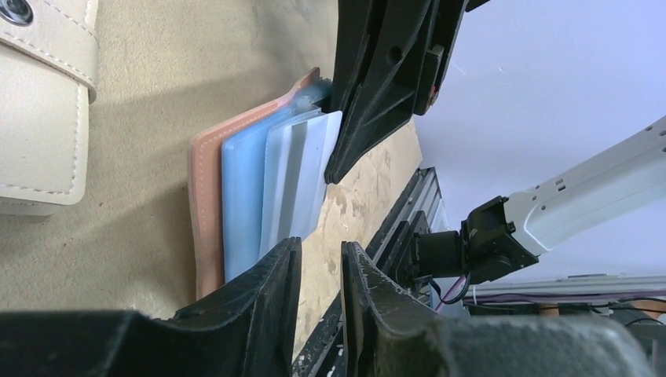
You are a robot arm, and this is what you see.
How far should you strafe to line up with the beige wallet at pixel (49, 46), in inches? 3 inches to the left
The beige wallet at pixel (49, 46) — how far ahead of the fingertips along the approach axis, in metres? 0.02 metres
